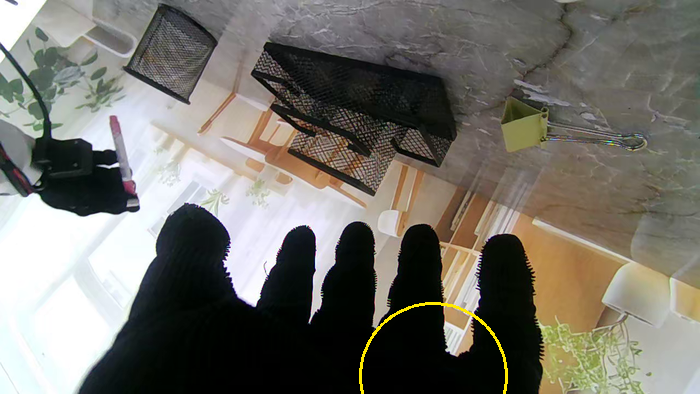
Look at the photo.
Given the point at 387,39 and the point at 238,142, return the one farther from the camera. The point at 238,142
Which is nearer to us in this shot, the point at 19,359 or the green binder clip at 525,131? The green binder clip at 525,131
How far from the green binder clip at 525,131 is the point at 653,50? 3.5 inches
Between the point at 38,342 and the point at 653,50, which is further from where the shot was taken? The point at 38,342
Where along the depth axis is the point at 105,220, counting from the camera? 28.3 inches
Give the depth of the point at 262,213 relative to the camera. 23.9 inches
